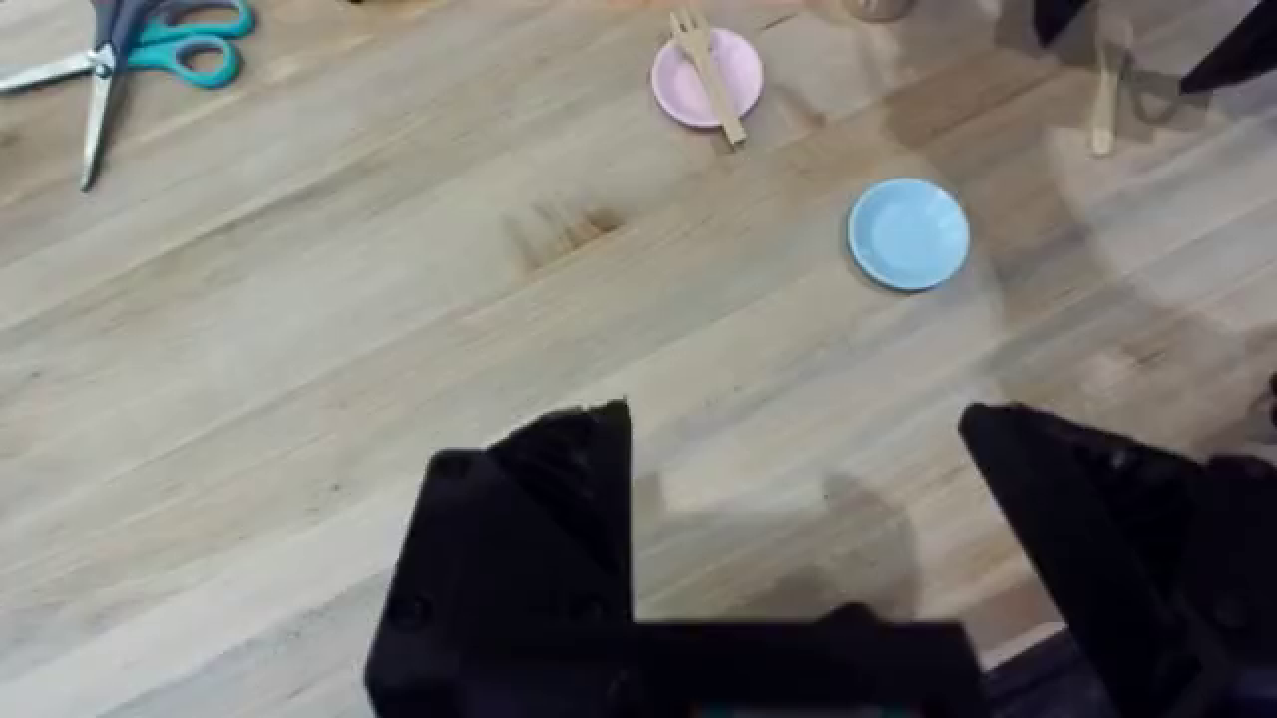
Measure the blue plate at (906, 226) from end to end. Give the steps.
Actual size ≈ 7.9 cm
Endpoints: (849, 235), (968, 235)
Size in the image = 968 - 849 = 119 px
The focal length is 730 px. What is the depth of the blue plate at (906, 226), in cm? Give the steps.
Distance = focal length · actual size / size in the image = 730 · 7.9 / 119 = 48.5 cm
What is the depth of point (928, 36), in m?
0.531
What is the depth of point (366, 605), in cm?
45.9
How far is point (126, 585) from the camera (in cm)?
46.8
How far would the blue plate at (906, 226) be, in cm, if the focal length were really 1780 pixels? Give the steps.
Distance = focal length · actual size / size in the image = 1780 · 7.9 / 119 = 118.2 cm
